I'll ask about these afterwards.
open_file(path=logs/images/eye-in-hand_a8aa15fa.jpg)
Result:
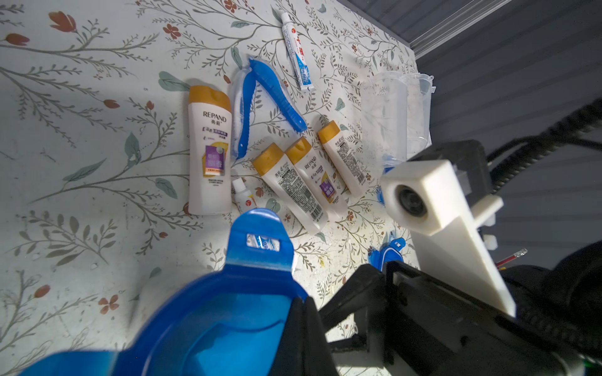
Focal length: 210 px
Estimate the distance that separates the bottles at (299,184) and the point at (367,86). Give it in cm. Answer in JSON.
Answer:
{"result_cm": 24.0}
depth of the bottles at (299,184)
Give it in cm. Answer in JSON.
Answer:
{"result_cm": 26.0}
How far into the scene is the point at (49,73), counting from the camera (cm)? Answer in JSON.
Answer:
{"result_cm": 15.9}
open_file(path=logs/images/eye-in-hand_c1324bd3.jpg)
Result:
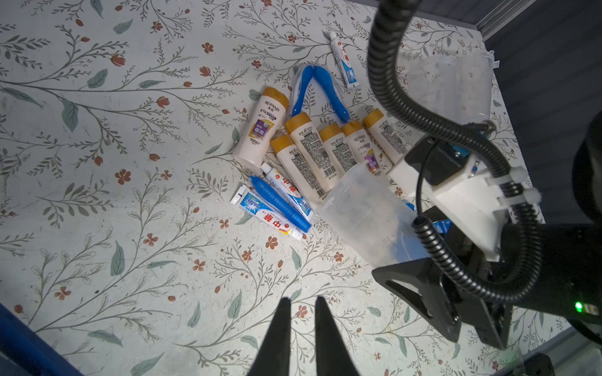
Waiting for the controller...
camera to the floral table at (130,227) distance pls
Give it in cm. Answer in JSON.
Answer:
{"result_cm": 24.5}
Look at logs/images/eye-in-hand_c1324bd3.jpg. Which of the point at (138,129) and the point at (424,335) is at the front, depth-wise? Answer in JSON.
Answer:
{"result": "point at (138,129)"}
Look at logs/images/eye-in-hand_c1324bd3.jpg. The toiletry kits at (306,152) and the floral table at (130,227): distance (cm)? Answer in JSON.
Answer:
{"result_cm": 23.4}
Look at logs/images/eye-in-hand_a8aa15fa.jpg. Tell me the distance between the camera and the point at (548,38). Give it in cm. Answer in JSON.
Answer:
{"result_cm": 45.8}
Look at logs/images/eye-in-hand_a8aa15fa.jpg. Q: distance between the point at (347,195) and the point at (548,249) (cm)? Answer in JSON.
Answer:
{"result_cm": 52.7}
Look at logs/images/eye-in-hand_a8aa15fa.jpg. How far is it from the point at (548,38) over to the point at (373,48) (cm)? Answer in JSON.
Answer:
{"result_cm": 37.9}
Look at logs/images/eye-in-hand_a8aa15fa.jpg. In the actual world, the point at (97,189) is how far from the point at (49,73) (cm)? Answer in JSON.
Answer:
{"result_cm": 8.7}
